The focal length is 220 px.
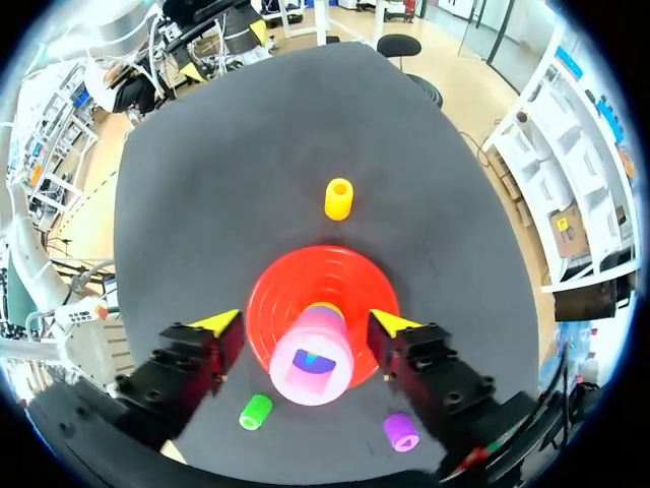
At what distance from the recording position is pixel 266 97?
12.99 inches

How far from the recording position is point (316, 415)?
0.653 ft

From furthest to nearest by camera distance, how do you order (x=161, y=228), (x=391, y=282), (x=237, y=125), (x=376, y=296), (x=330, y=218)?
(x=237, y=125) > (x=161, y=228) > (x=330, y=218) > (x=391, y=282) > (x=376, y=296)

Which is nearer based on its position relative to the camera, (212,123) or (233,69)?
(212,123)

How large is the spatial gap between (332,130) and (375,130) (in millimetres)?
66

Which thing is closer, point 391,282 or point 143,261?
point 391,282

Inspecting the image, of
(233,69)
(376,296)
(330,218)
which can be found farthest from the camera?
(233,69)

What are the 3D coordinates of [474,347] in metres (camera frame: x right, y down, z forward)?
(0.219, 0.148, 0.199)

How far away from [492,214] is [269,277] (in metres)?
0.330

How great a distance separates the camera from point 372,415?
0.192 m

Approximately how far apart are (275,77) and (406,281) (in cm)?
43.6

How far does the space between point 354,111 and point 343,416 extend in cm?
44.2

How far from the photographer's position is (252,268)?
0.254 meters

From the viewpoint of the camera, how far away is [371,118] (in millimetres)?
297

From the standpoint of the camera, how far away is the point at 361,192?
26.7cm

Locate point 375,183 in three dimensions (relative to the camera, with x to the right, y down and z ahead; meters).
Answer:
(0.082, -0.071, 0.268)

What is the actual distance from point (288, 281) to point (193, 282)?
141mm

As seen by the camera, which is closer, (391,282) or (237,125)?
(391,282)

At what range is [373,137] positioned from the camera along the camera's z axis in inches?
11.31

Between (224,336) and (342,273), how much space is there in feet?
0.487

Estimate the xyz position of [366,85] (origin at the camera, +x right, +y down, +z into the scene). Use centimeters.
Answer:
(10.0, -28.4, 32.1)

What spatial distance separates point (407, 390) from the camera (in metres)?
0.063

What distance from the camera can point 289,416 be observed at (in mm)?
201
